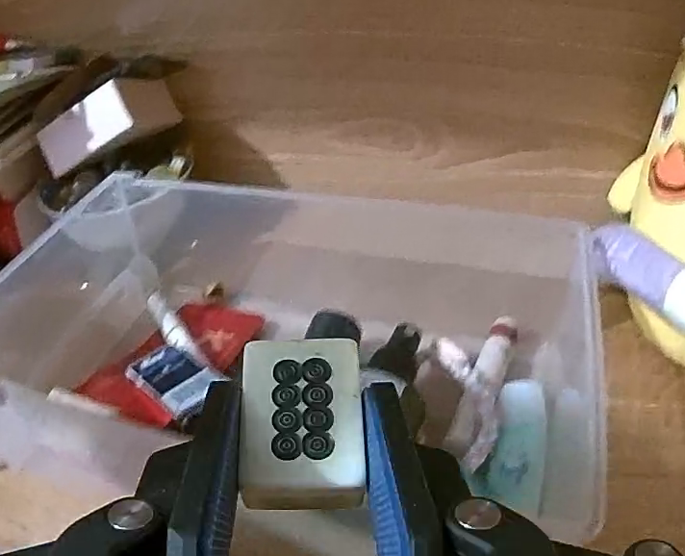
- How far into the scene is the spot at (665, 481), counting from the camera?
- 22.9 cm
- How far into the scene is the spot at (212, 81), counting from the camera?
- 38.3 cm
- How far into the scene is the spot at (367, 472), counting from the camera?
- 10.9 cm
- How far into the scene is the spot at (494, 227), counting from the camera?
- 27.3 cm
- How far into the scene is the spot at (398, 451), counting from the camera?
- 9.6 cm
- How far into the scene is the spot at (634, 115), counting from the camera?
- 33.2 cm
